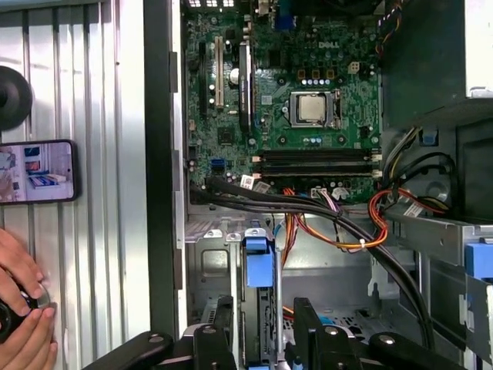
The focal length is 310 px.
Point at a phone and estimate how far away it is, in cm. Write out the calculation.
Pixel: (38, 171)
Opposite edges: (37, 141), (40, 202)
Size in the image = √((40 − 37)² + (202 − 141)²) = 61 px
True size ≈ 7.8 cm
Distance from the camera = focal length × true size ÷ size in the image = 310 × 7.8 ÷ 61 = 39.6 cm
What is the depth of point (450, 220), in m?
0.277
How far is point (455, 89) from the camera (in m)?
0.258
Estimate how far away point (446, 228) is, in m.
0.261
